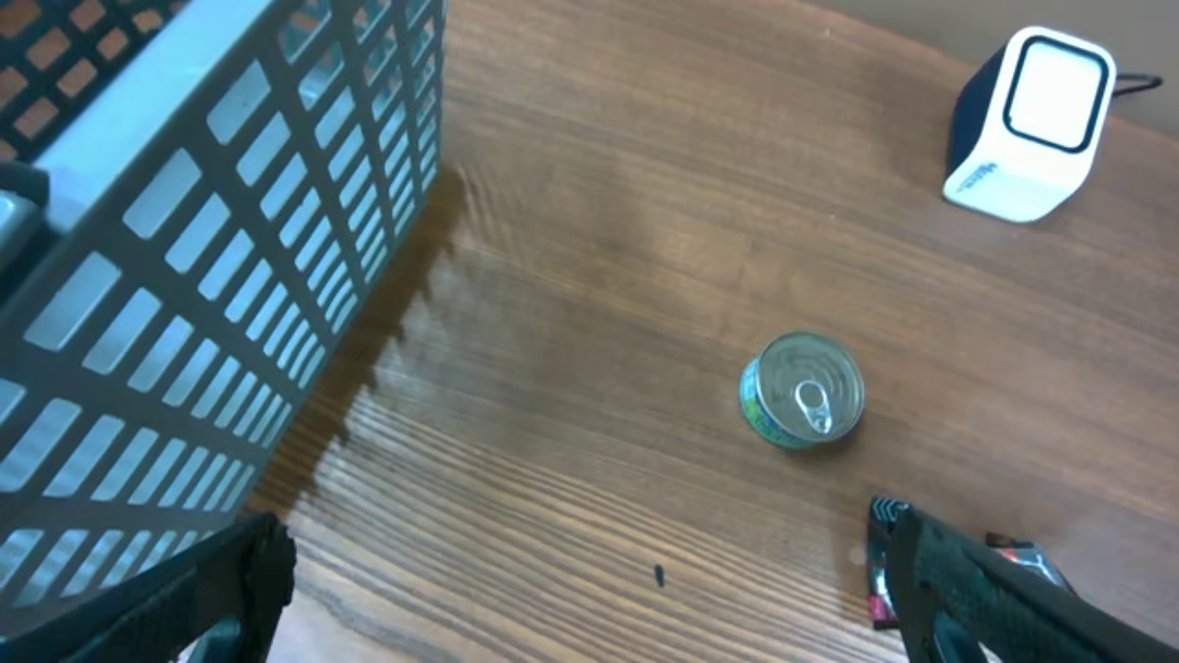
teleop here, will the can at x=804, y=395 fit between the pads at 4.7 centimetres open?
No
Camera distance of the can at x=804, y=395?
Around 39.0 centimetres
